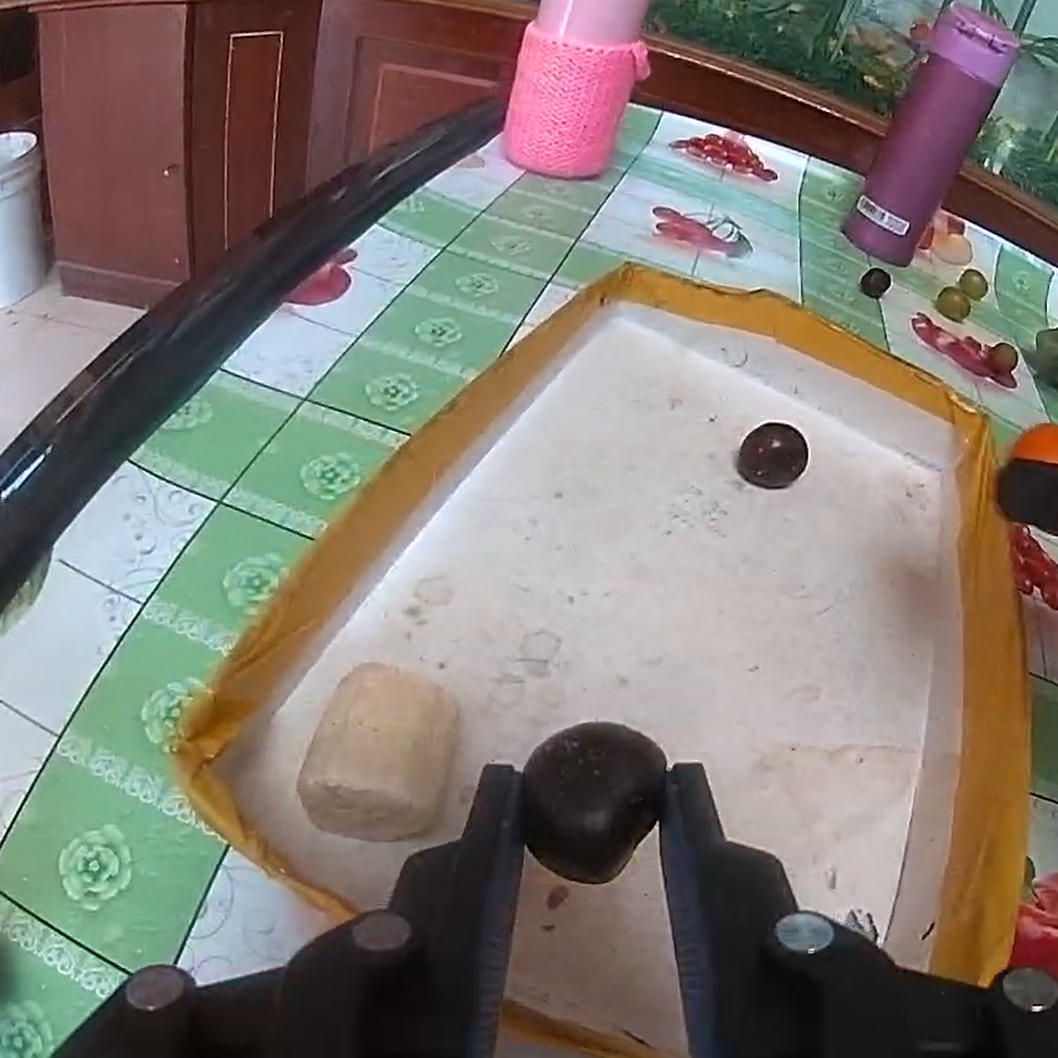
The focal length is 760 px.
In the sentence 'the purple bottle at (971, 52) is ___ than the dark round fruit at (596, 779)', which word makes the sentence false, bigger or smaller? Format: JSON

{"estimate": "smaller"}

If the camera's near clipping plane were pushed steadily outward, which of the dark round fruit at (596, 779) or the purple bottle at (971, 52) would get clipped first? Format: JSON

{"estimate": "the dark round fruit"}

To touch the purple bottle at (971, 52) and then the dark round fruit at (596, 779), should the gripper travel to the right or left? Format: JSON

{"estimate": "left"}

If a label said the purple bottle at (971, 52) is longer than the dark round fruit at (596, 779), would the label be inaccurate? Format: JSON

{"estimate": "no"}

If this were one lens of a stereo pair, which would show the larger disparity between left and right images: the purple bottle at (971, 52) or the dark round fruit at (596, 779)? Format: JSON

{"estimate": "the dark round fruit"}

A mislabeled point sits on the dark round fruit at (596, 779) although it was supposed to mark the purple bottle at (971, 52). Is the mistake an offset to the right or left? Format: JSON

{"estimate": "left"}

